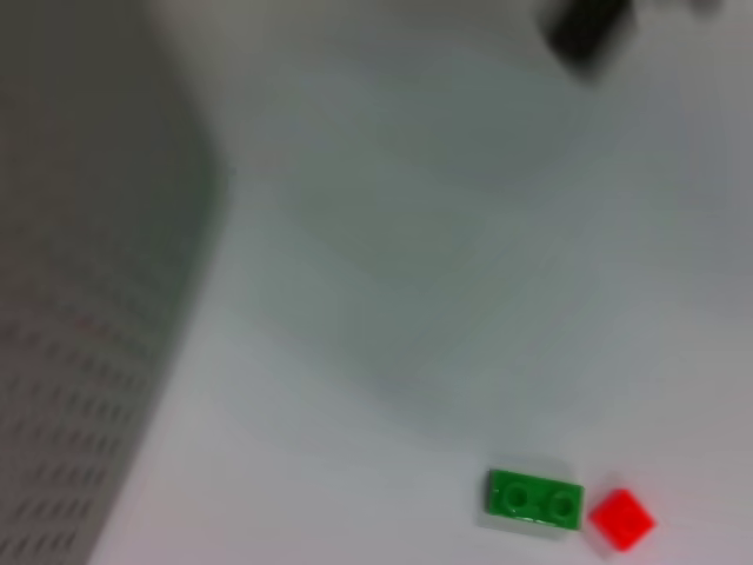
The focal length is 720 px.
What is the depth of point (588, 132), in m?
0.28
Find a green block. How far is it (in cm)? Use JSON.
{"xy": [519, 497], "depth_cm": 24.7}
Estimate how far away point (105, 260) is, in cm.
19.0
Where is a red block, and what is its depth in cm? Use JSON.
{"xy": [620, 518], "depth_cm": 24.6}
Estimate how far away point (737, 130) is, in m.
0.28
